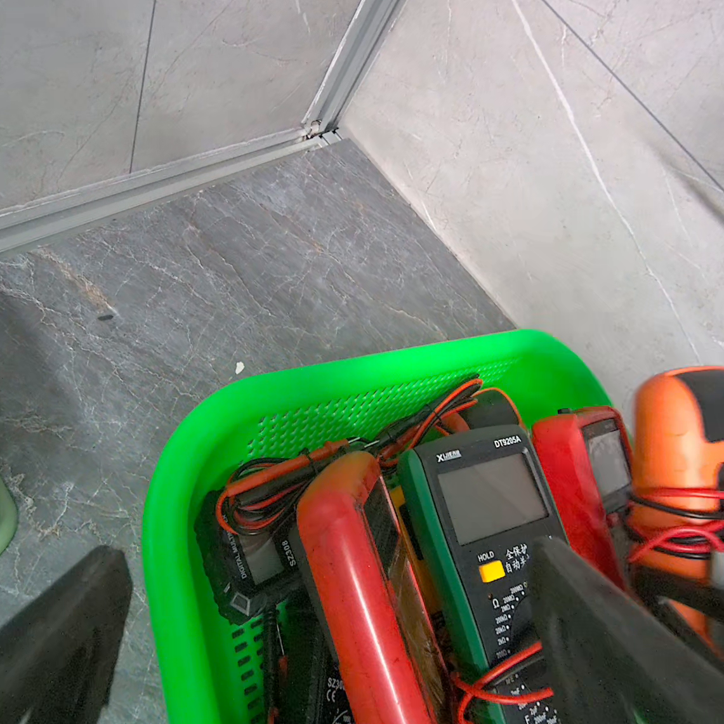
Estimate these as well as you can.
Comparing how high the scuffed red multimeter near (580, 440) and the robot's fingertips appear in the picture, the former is higher.
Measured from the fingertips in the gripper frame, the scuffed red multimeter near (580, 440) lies 17.7 cm right, 11.2 cm down and 17.2 cm forward.
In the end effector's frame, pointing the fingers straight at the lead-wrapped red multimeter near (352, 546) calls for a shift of 1.0 cm right and 7.4 cm down.
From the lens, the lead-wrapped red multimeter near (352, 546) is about 18.5 cm away.
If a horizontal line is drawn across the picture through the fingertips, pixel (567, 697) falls below it.
